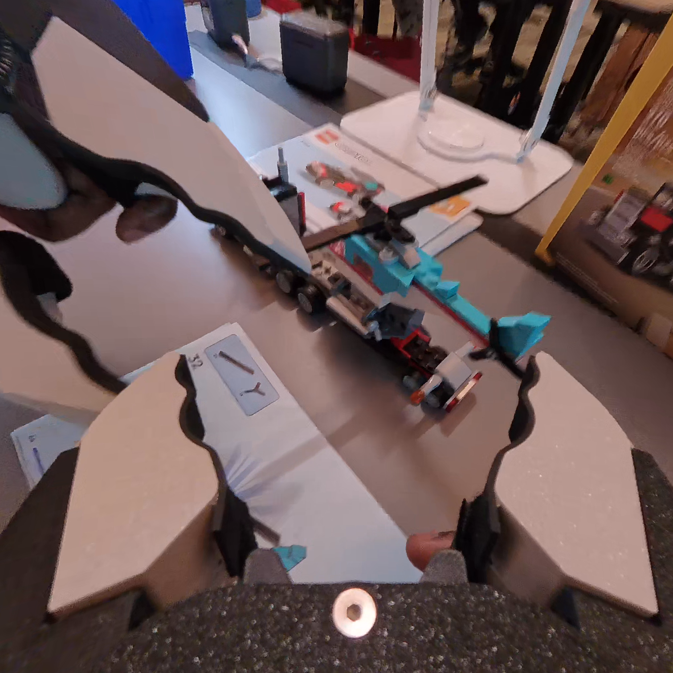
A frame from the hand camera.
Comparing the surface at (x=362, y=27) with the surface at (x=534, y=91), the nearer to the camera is the surface at (x=534, y=91).
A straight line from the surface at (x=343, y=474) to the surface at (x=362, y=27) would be 2.671 meters long.
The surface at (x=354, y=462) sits 0.190 meters from the camera.
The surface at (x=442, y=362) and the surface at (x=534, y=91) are 2.010 meters apart.
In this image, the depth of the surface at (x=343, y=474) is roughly 0.184 meters.
